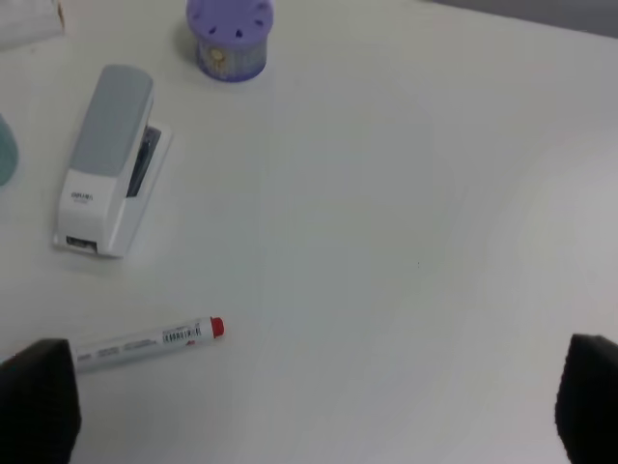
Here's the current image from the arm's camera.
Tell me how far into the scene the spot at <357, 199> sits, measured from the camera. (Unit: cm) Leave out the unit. 49.2
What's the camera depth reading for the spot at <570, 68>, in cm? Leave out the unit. 60.0
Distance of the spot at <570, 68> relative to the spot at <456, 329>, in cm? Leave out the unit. 32.6
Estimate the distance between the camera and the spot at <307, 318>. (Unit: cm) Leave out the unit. 43.2
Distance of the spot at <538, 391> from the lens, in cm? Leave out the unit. 42.0
